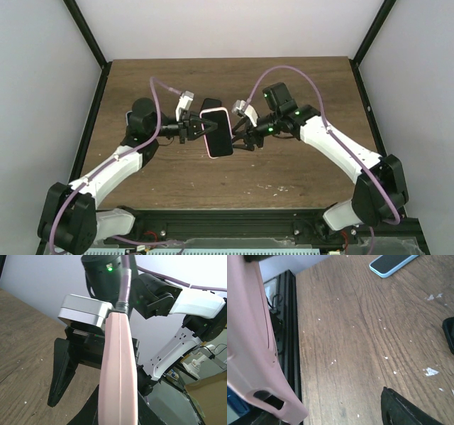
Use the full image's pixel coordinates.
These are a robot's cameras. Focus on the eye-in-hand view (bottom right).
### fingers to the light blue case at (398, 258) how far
17.0 inches

